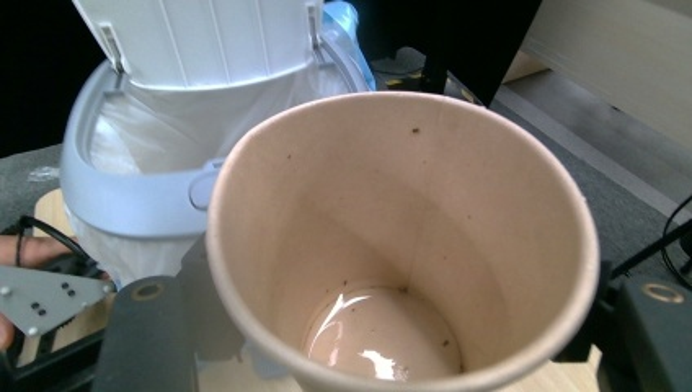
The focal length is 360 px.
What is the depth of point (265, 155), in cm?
9.1
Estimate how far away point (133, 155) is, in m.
0.27
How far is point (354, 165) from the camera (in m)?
0.12
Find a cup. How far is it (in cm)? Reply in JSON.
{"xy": [402, 240], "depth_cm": 15.5}
